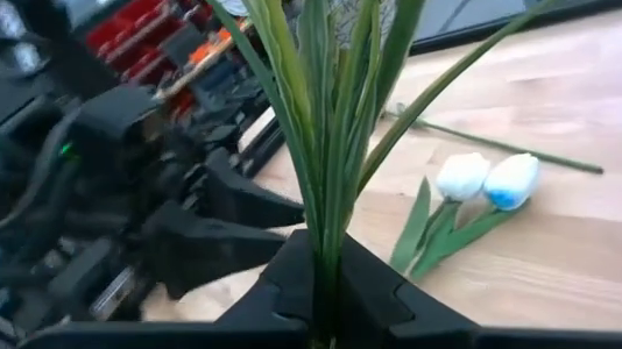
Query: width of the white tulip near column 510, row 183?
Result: 4.7 cm
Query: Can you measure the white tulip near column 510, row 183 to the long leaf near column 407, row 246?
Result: 9.5 cm
